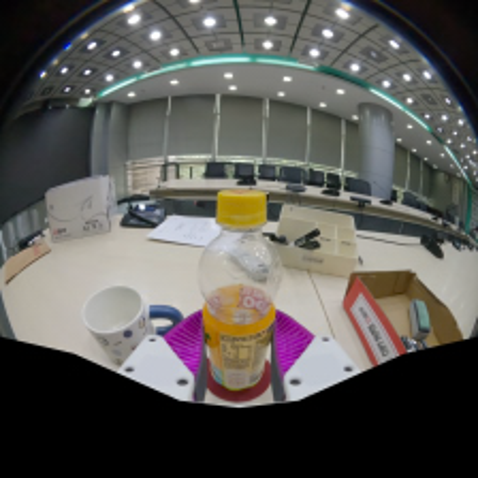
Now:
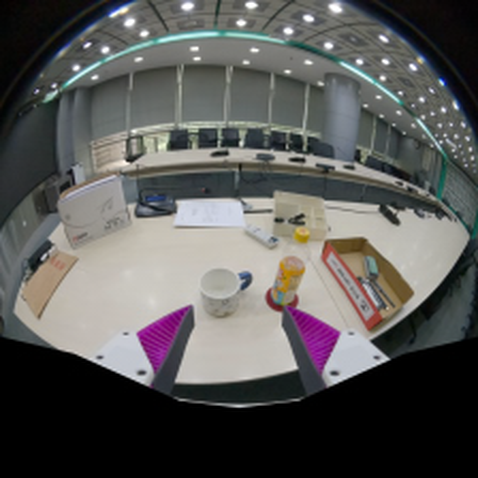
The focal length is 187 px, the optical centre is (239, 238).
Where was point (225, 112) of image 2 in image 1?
[263, 147]
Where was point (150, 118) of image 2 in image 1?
[187, 147]
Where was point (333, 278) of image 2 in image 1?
[359, 342]
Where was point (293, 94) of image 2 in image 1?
[329, 131]
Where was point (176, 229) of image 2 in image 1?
[148, 241]
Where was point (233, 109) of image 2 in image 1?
[270, 145]
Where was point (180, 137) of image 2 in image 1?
[215, 168]
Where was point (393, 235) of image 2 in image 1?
[440, 271]
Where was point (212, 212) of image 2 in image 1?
[200, 229]
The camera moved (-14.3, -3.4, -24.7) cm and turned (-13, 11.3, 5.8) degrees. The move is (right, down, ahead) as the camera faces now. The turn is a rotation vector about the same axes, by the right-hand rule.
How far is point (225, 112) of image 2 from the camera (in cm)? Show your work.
In image 1: (263, 147)
Lens distortion: too large to triangulate
Depth by eye ≈ 434.9 cm
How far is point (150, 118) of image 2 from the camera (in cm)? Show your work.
In image 1: (187, 147)
Lens distortion: too large to triangulate
Depth by eye ≈ 378.0 cm
